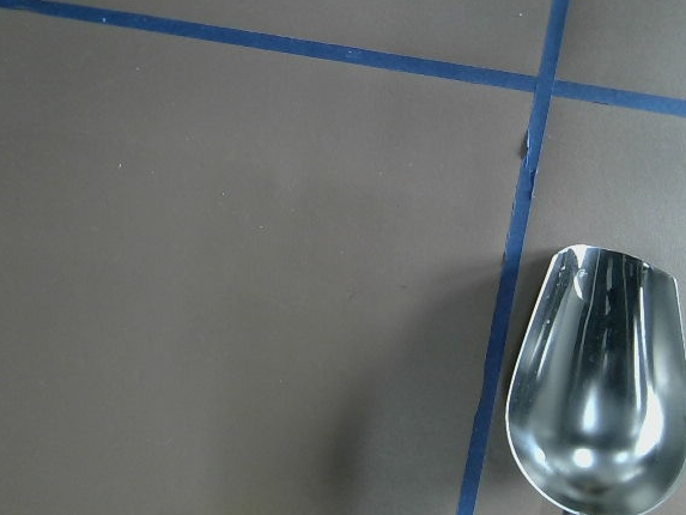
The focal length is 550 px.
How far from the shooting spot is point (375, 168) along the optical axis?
34.6cm

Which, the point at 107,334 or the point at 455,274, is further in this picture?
the point at 107,334

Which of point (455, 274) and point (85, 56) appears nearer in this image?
point (455, 274)

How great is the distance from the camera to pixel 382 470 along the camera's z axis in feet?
1.121

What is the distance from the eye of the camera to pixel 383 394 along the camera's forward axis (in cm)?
34.3

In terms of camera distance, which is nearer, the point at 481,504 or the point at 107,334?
the point at 481,504

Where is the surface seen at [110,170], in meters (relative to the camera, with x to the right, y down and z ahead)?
(-0.151, -0.057, 0.364)

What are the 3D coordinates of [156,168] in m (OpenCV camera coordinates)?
(-0.121, -0.058, 0.361)

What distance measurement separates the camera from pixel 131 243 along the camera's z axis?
14.23 inches

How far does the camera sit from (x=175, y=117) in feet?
1.182

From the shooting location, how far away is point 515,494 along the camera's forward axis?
0.334m

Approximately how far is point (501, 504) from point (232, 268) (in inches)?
8.65

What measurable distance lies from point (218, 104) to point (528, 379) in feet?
0.835

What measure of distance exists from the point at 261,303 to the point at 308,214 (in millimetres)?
63

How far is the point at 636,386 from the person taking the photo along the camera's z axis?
11.97 inches

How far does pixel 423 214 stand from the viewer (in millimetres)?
342

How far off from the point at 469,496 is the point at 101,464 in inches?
9.21

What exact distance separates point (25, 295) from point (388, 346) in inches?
9.42

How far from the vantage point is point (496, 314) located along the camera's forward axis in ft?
1.104

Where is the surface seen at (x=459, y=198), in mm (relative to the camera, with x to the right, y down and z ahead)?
(72, -37, 340)

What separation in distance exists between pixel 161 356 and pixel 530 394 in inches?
9.00
